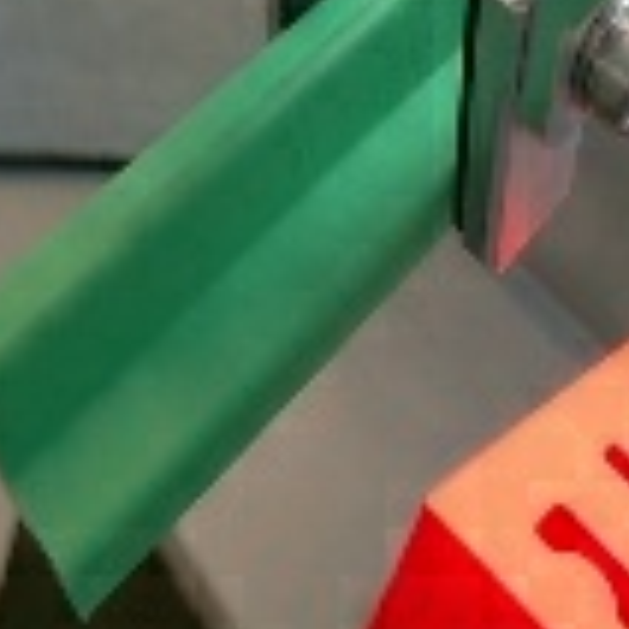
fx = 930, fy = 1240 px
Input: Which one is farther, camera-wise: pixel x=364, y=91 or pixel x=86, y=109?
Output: pixel x=86, y=109
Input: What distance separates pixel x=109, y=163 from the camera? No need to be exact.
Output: 0.44 metres
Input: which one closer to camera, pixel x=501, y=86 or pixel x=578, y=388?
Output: pixel x=501, y=86
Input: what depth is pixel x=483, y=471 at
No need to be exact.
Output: 0.31 metres
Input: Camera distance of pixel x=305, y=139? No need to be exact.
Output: 0.13 metres
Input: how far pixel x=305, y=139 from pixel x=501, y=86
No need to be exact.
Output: 0.03 metres
